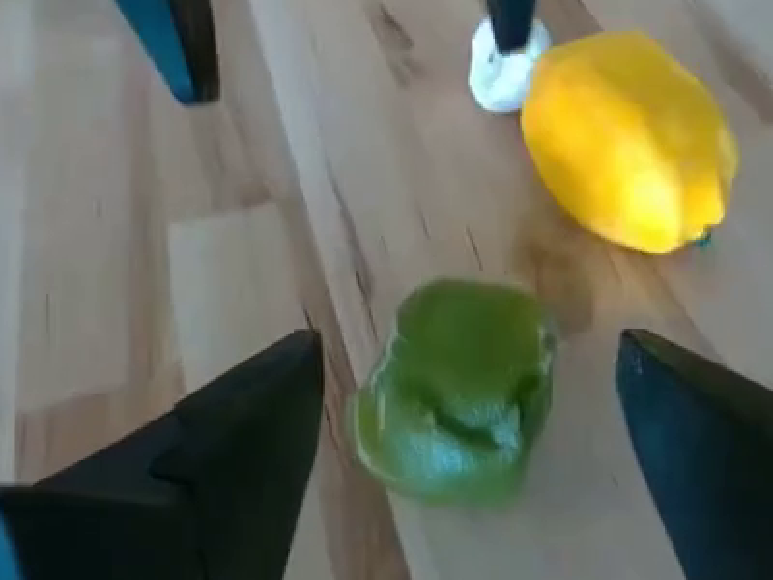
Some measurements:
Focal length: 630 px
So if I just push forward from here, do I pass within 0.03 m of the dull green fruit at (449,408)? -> Yep
